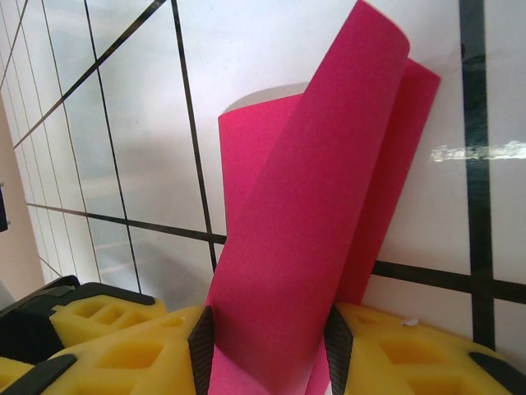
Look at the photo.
Relative to the camera, the paper at <298, 185> sits at a depth of 7 cm.
Aligning the claw with the paper at <298, 185> in the gripper's frame takes 1 cm right and 4 cm up.
